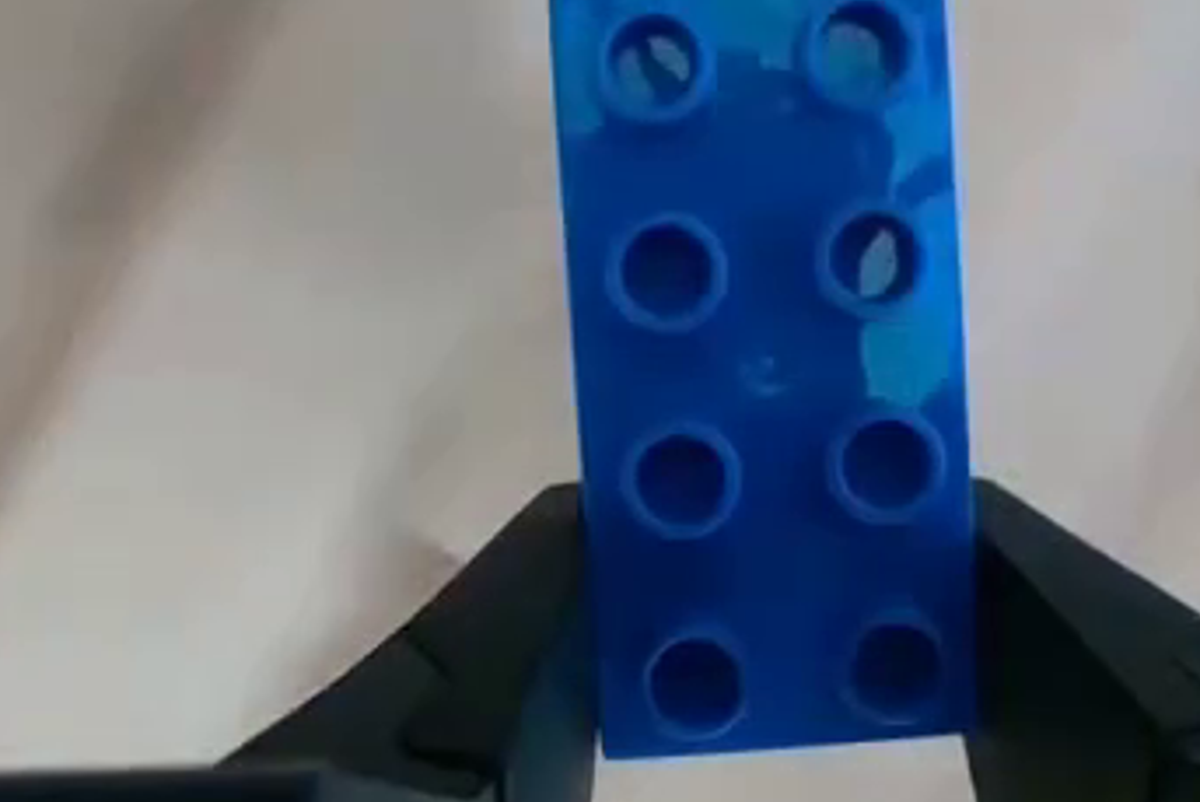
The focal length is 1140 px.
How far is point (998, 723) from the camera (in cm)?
8.2
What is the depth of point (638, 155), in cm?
9.0
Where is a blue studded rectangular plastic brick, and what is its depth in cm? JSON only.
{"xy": [753, 78], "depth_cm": 9.0}
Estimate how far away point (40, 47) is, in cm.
12.9
